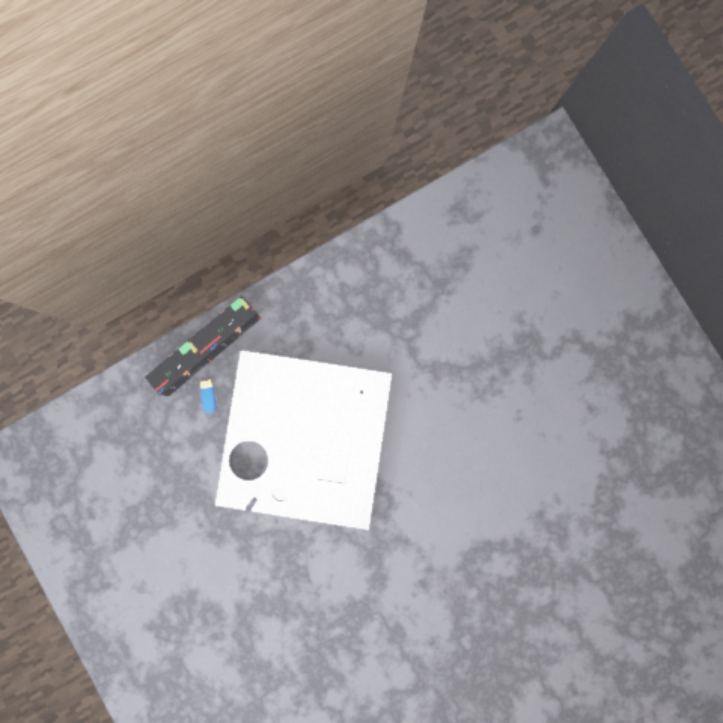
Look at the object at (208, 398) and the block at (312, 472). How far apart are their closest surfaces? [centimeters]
2.3

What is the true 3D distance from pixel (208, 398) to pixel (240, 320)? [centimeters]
11.3

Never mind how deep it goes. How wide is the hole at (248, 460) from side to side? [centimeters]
4.9

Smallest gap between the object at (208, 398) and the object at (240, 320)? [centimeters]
1.2

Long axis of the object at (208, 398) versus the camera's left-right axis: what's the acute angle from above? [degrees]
81

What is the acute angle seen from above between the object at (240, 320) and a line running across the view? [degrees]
41

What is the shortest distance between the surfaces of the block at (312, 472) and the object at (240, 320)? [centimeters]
1.9

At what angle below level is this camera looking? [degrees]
85

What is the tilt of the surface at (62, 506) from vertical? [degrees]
90

